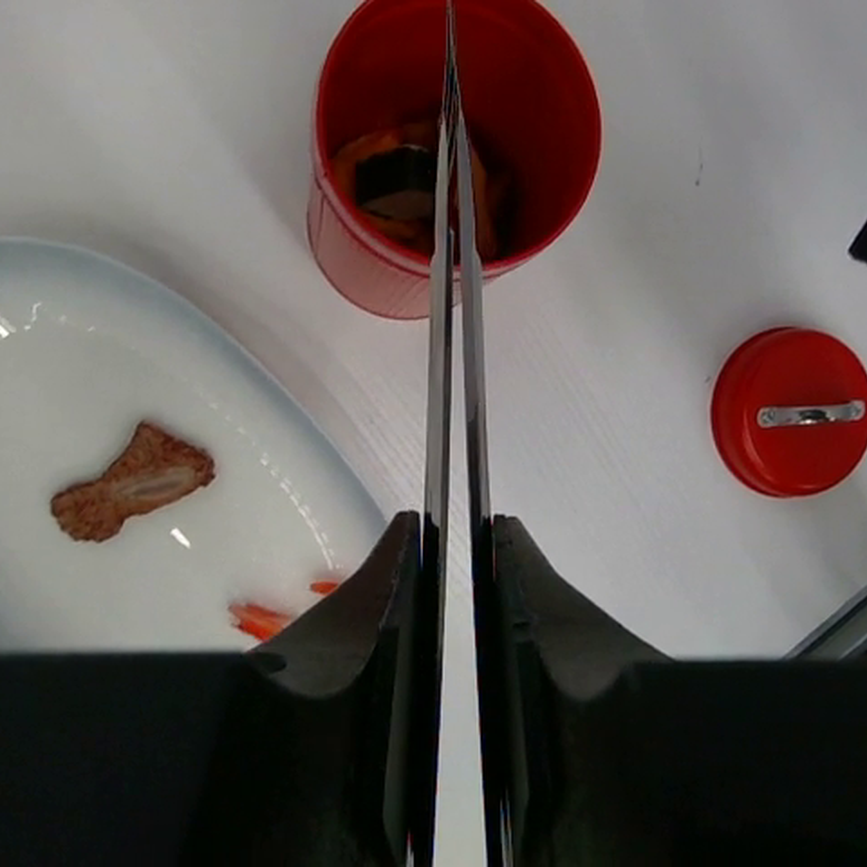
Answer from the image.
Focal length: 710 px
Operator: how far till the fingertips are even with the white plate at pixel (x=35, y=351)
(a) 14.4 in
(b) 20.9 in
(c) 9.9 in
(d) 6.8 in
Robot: d
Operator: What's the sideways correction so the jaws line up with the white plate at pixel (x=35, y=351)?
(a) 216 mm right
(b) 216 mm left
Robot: b
